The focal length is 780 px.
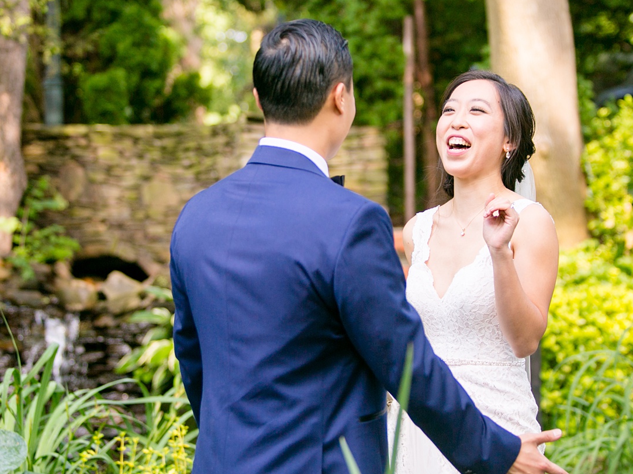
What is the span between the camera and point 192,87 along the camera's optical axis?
13.4 meters

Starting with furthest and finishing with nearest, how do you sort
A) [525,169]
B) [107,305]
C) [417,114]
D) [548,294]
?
[417,114]
[107,305]
[525,169]
[548,294]

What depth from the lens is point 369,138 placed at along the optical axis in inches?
381

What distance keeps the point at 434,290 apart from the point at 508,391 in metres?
0.36

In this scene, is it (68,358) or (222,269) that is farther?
(68,358)

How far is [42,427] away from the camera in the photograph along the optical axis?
3.30m

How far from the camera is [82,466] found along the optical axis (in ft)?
9.26

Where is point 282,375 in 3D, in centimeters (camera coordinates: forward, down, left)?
(153, 27, 7)

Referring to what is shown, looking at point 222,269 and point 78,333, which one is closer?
point 222,269

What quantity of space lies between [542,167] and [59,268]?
20.1 ft

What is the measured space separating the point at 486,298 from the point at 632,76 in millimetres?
10163

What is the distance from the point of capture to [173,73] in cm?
1541

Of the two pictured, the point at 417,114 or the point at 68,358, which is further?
the point at 417,114

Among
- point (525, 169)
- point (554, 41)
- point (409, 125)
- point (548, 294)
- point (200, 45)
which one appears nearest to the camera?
point (548, 294)

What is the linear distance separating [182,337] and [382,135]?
28.8 feet

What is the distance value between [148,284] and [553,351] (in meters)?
4.86

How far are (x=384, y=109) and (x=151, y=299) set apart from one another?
4956mm

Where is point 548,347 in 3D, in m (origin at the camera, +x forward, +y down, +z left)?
(4.97, 0.70, -1.46)

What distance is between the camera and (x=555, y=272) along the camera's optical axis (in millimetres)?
2227

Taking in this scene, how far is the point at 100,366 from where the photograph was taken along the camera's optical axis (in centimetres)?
693

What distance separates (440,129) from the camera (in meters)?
2.38

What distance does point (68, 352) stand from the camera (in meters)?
7.32

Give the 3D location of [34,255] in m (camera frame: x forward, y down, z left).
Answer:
(9.84, 0.24, 3.64)
